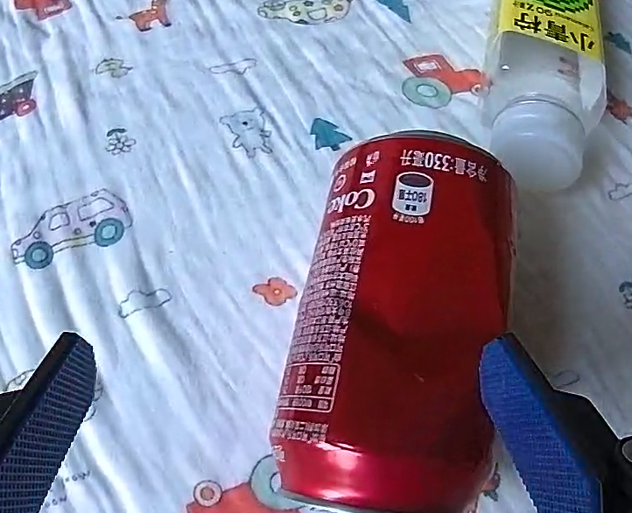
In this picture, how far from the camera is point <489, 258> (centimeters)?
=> 14.5 cm
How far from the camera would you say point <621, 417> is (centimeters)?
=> 18.4 cm
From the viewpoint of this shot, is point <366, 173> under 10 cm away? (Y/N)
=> N
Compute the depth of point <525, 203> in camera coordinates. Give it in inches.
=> 8.7 in
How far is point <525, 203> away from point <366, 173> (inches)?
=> 3.9 in
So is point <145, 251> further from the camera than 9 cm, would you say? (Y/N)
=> Y
